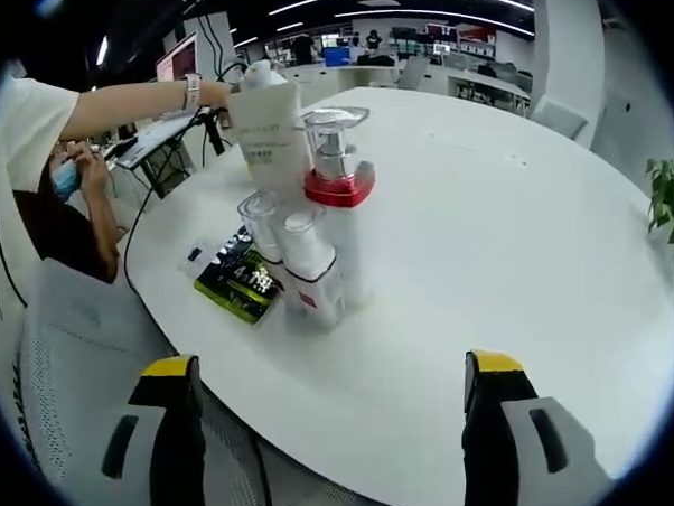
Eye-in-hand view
Based on this photo, what's the distance between the point at (x=403, y=206) and the point at (x=188, y=155)? [m] Tell me briefly.
Just about 1.831 meters.
Based on this photo, what's the distance between the point at (x=232, y=369) and the point at (x=252, y=324)? [m] Tell me briefly.
Just about 0.052 meters.
Based on this photo, what's the distance between the point at (x=224, y=299) and the point at (x=305, y=122)? [m] Tell me briefly.
Just about 0.207 meters.
Between the point at (x=305, y=122) and the point at (x=403, y=206), what's closest to the camera? Answer in a sentence.
That would be the point at (x=305, y=122).
Is the point at (x=188, y=155) less than 0.7 meters away from where the picture was taken?
nope
Check if the point at (x=243, y=101) is closer to camera than the point at (x=252, y=324).
yep
Estimate the distance between the camera and the point at (x=224, y=299). [m] Tell me briefly.
Close to 0.240 meters.
Camera-to-point at (x=232, y=369) range? [m] Tell me briefly.
Roughly 0.187 meters.
